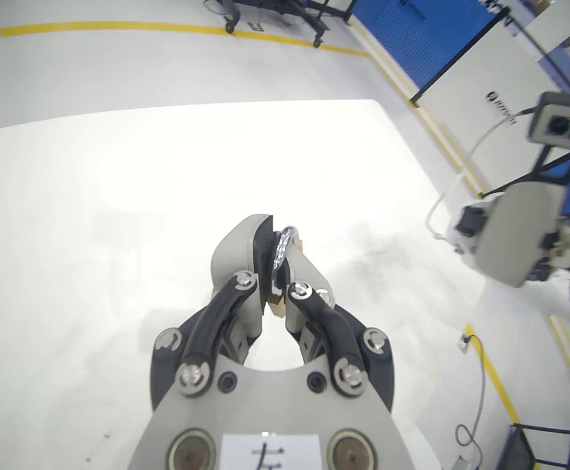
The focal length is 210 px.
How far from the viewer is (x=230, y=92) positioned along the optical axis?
53.50 inches

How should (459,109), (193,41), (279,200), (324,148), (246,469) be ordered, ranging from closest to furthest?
(246,469), (279,200), (324,148), (193,41), (459,109)

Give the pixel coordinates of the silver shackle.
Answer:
(282, 249)

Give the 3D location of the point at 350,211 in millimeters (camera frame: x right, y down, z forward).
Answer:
(133, -42, 386)

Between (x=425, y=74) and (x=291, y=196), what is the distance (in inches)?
125.00

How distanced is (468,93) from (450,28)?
0.695 metres

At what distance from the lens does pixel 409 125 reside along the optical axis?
2.257m

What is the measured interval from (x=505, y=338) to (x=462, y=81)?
2582mm

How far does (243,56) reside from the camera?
154.1 centimetres

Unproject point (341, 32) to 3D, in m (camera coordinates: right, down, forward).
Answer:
(0.791, -2.489, 2.472)

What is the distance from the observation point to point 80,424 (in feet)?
0.533

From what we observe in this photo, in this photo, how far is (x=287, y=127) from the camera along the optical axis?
15.46 inches

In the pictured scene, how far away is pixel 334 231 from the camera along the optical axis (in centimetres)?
35.4

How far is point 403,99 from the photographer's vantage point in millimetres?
2456

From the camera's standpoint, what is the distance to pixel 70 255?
0.201 metres

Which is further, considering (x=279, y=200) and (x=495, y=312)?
(x=495, y=312)

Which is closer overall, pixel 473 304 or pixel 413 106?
pixel 473 304

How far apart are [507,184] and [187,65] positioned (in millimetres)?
3280
